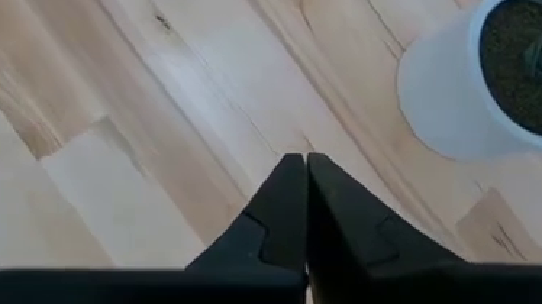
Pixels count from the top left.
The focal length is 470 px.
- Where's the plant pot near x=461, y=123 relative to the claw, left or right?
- Right
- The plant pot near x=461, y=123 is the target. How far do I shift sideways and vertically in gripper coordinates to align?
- Right by 107 millimetres, down by 54 millimetres
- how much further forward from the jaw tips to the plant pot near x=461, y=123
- 151 millimetres
